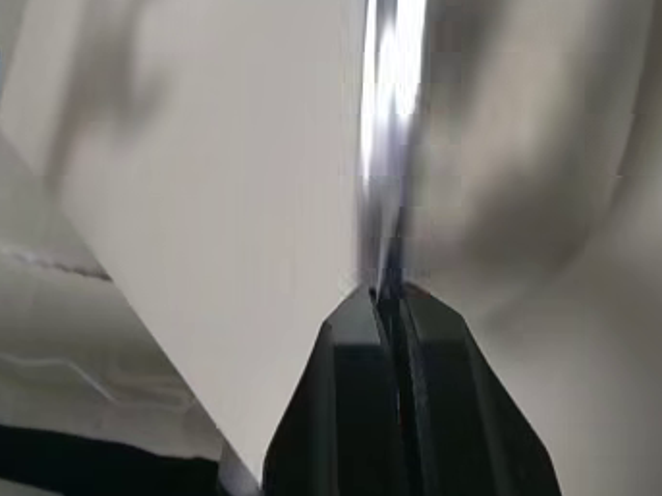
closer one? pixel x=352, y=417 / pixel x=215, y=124 pixel x=352, y=417
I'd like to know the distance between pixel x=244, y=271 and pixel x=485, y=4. 22.1 centimeters
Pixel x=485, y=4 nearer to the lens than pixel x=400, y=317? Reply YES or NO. NO
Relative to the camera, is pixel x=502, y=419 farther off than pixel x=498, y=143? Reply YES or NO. NO
